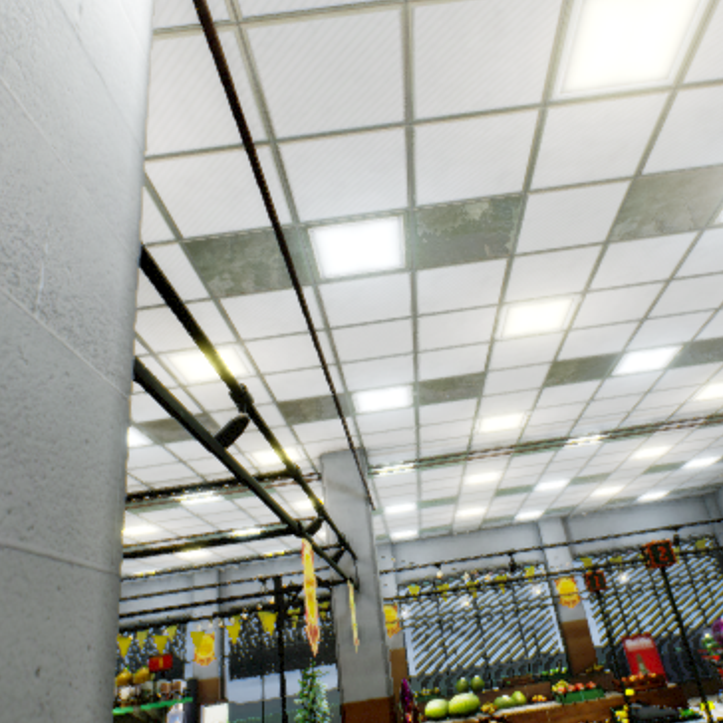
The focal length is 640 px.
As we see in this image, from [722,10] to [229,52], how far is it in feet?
9.28

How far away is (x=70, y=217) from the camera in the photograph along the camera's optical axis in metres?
1.10

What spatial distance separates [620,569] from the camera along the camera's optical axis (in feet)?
58.1

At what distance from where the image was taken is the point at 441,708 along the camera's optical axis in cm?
1124

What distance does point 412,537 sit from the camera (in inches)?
744

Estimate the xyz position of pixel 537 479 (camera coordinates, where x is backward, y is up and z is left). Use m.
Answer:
(-14.10, -2.56, -3.92)

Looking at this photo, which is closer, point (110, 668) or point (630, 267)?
point (110, 668)

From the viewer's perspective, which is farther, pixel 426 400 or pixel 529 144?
pixel 426 400

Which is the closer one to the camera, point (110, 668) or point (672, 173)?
point (110, 668)

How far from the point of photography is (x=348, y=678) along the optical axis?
9.00 m

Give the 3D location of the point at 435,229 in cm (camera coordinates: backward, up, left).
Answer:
(-510, 109, -62)

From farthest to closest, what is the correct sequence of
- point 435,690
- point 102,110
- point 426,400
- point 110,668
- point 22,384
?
point 435,690
point 426,400
point 102,110
point 110,668
point 22,384

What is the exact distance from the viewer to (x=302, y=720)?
674 inches

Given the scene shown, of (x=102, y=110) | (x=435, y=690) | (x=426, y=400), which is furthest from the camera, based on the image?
(x=435, y=690)

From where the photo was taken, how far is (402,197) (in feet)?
15.4

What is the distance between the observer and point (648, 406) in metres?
10.2

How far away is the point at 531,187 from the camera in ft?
15.5

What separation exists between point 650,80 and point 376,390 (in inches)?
199

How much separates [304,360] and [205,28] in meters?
4.92

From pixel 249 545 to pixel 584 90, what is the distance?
584 inches

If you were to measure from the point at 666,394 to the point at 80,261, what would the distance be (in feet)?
33.3

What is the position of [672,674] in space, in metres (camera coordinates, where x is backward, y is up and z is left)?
(-17.55, -8.44, -8.50)

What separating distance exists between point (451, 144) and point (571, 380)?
5301 mm
